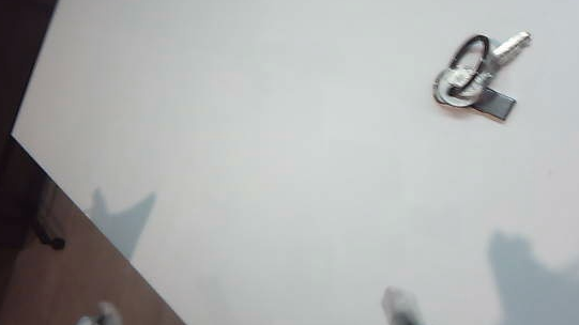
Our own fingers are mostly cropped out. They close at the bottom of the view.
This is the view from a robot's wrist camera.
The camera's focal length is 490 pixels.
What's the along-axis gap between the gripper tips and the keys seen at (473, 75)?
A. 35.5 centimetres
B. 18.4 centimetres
B.

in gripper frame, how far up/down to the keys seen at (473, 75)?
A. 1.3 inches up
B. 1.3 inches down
B.

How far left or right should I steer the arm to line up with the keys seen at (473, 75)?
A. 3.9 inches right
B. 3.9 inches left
A.

